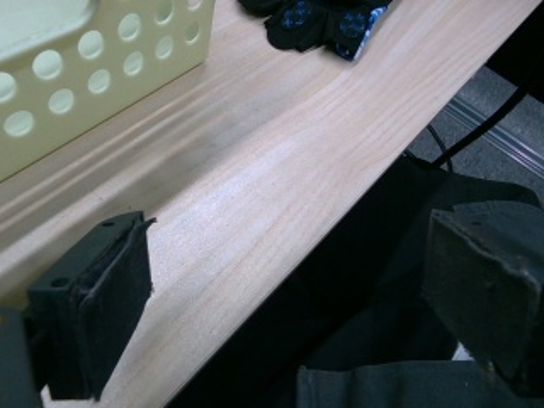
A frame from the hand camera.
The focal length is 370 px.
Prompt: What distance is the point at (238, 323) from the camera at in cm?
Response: It's roughly 12 centimetres from the lens.

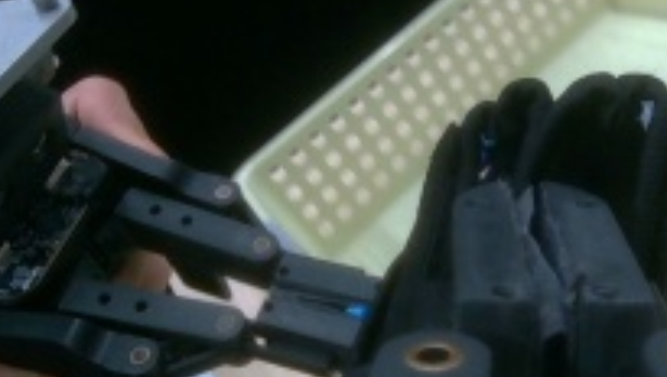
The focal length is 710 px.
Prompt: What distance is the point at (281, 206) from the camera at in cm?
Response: It's roughly 42 centimetres from the lens.

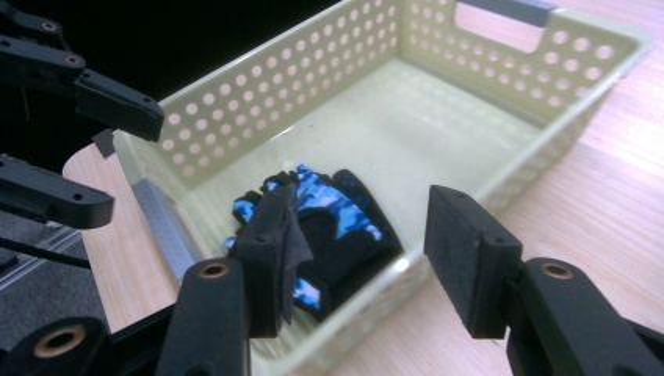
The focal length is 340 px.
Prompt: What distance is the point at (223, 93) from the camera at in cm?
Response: It's roughly 27 centimetres from the lens.

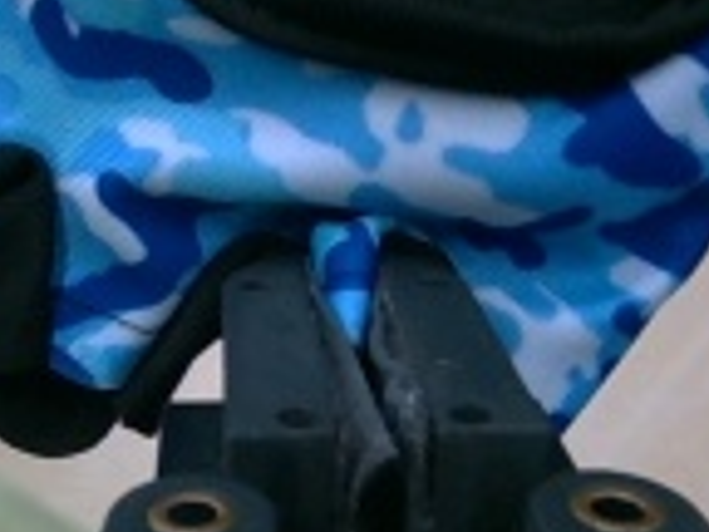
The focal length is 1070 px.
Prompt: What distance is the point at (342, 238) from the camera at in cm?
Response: It's roughly 10 centimetres from the lens.

